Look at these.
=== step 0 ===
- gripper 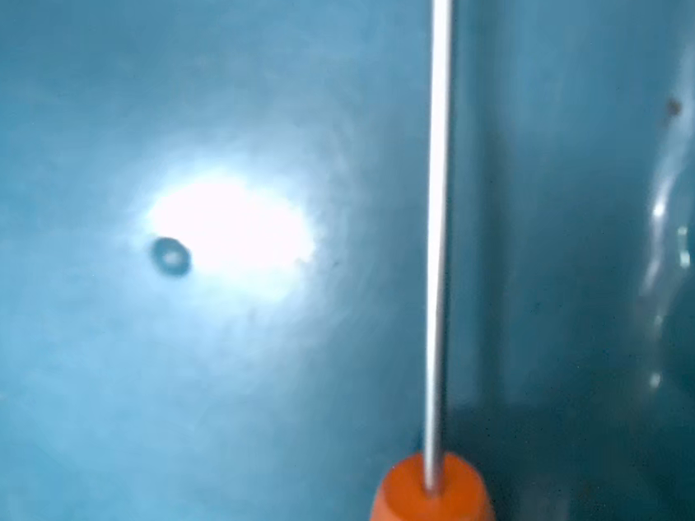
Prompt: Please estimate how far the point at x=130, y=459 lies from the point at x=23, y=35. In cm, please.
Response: around 6.1 cm

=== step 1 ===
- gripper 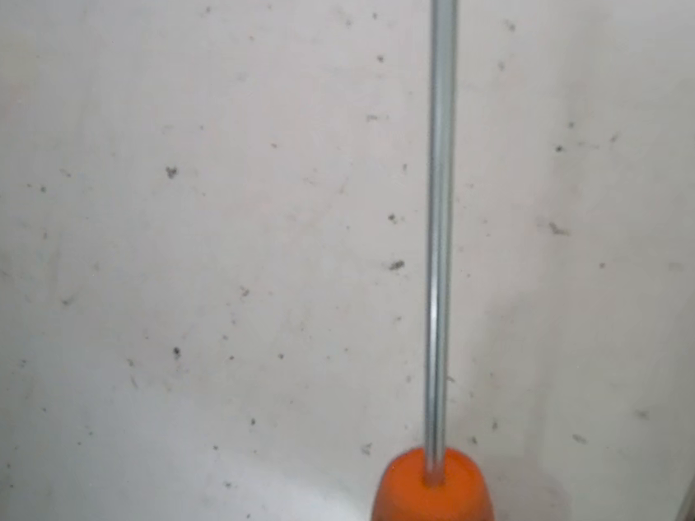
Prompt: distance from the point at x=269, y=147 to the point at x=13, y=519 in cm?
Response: around 10.6 cm

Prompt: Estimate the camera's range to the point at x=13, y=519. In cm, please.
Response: around 14.3 cm

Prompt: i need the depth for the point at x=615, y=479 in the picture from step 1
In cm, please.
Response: around 9.4 cm

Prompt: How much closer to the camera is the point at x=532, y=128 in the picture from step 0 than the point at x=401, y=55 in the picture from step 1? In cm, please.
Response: 3.6 cm

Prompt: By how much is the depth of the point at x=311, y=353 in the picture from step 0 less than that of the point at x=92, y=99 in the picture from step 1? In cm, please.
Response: 4.2 cm

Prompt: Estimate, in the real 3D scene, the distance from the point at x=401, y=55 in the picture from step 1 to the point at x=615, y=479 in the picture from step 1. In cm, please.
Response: around 8.2 cm

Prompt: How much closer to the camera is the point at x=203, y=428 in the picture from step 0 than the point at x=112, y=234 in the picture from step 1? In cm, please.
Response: 3.4 cm

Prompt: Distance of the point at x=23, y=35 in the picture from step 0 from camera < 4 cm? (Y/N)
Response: N

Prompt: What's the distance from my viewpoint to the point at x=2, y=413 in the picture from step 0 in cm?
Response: around 9.8 cm

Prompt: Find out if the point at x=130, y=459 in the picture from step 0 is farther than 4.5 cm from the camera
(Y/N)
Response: Y

